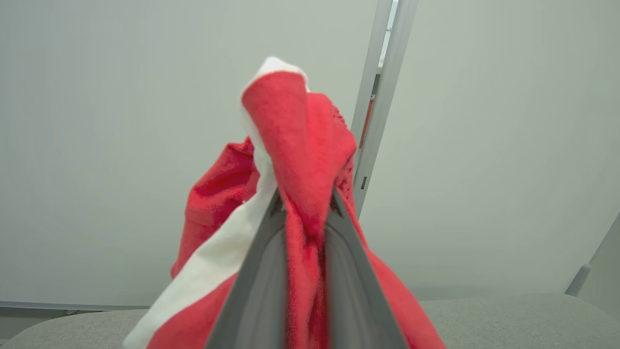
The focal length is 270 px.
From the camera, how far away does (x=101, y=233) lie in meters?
0.596

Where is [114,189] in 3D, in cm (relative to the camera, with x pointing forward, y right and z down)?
(56.3, -43.2, 3.4)

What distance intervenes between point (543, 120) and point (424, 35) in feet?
1.385

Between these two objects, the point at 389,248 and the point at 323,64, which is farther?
the point at 389,248

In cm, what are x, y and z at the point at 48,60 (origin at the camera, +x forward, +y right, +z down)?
(44.5, -48.5, -21.1)

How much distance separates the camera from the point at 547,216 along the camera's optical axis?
84.2 centimetres

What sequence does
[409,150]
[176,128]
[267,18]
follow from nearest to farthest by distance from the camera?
[267,18]
[176,128]
[409,150]

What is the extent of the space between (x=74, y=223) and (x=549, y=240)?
136.2 centimetres

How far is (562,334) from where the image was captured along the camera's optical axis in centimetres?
50.9

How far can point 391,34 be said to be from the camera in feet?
1.797

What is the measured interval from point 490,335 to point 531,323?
0.125m

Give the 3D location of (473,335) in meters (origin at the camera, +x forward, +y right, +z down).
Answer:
(0.467, 0.278, 0.274)

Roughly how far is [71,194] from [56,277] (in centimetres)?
24.6

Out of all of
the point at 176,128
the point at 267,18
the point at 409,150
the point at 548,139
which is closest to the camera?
the point at 267,18

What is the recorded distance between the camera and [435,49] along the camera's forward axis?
0.577 meters

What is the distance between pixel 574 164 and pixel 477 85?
44.7cm

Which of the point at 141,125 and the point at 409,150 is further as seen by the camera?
the point at 409,150

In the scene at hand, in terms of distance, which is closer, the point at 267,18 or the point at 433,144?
the point at 267,18

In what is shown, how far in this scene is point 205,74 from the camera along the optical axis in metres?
0.508

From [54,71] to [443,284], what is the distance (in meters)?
1.130

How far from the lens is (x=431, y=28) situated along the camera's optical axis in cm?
55.8

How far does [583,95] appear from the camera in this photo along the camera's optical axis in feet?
2.276

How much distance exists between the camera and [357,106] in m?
0.594
